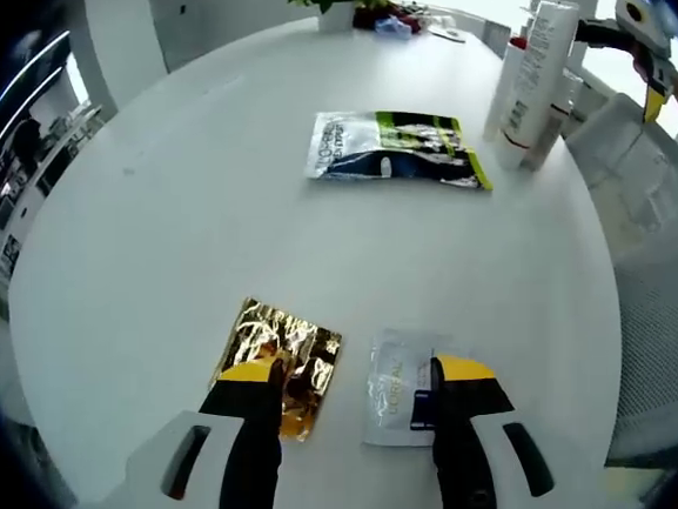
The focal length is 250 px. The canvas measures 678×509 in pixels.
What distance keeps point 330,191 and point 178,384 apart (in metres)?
0.175

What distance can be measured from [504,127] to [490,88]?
272mm

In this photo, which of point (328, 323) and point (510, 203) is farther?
point (510, 203)

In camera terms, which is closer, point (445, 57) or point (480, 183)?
point (480, 183)

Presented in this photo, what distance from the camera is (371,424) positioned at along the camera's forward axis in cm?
10.6

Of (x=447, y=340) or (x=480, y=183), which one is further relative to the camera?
(x=480, y=183)

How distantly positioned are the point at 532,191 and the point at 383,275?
0.594ft

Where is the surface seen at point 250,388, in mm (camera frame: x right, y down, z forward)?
(-34, 51, 80)

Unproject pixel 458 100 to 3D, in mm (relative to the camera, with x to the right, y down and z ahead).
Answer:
(168, -219, 274)

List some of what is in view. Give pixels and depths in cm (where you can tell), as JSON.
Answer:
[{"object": "desk", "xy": [161, 235], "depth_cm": 17.5}, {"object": "clear sachet", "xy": [400, 401]}, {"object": "gold sachet", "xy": [310, 364], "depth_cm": 12.4}]

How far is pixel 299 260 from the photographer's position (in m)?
0.156

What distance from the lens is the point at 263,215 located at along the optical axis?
0.177 meters

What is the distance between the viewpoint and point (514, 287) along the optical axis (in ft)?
0.451

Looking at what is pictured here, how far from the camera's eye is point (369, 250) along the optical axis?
15.7 centimetres

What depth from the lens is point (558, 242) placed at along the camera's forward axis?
153 millimetres

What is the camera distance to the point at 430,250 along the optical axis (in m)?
0.155

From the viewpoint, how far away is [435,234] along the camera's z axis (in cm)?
16.1

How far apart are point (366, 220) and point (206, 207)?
0.133 meters
